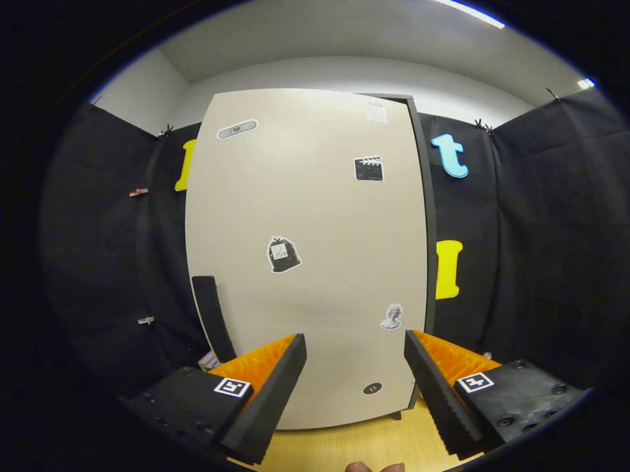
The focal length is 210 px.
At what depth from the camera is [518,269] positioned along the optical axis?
2.354 ft

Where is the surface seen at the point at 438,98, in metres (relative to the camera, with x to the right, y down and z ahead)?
(0.712, -1.022, 0.918)

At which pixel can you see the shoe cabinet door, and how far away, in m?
(308,249), 0.283 m

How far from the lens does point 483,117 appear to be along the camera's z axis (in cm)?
87.7

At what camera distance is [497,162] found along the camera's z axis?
851mm

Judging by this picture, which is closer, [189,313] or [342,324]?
[342,324]

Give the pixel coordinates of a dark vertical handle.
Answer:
(213, 317)

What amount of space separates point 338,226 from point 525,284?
109.3cm

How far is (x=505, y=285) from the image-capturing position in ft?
2.561

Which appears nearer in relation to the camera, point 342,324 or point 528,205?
point 342,324

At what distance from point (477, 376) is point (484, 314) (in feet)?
4.171

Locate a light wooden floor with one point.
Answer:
(348, 446)

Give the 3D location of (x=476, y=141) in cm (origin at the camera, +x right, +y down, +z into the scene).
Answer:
(89.7, -65.9, 87.8)

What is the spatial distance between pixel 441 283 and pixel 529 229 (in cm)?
57.4

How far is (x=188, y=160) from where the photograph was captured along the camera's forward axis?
0.878 metres

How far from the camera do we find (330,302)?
0.283m

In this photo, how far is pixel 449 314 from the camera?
885 millimetres

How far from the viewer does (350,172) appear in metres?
0.289

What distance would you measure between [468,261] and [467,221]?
0.238 metres

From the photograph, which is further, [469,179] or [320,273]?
[469,179]
